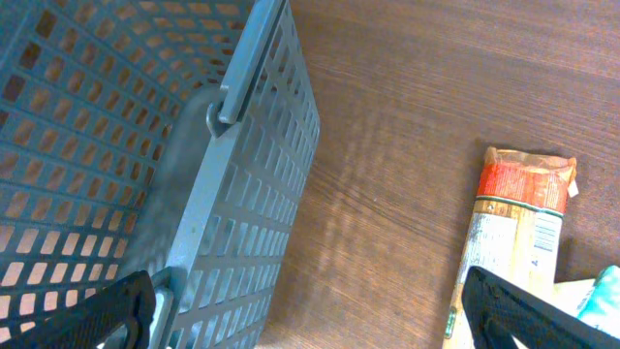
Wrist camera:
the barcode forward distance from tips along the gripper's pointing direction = 0.202 meters
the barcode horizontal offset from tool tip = right 0.250 meters
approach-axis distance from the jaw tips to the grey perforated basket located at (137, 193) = 0.314 meters
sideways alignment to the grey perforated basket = left 0.246 meters
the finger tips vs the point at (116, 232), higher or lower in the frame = lower
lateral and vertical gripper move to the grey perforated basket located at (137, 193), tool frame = left 0.246 meters and down 0.145 meters
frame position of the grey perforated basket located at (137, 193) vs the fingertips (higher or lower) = higher
